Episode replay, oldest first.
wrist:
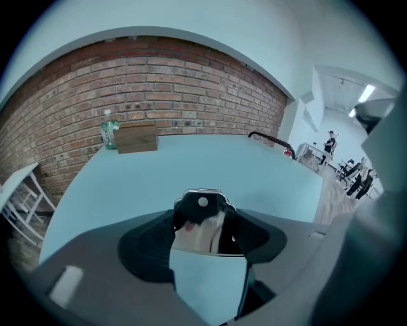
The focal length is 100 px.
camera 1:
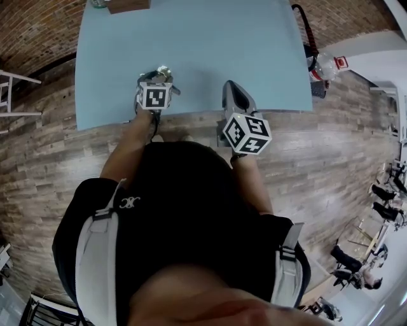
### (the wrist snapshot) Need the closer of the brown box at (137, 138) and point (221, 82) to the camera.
Going with the brown box at (137, 138).

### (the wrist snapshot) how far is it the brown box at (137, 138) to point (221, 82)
Roughly 70.3cm.

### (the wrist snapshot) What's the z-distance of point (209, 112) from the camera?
Its depth is about 68.7cm.

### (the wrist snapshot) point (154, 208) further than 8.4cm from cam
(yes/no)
yes

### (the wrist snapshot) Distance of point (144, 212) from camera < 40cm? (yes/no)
yes

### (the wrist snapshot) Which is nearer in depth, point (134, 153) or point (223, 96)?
It looks like point (134, 153) is nearer.

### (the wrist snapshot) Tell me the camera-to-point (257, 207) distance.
Somewhere near 21.9cm.

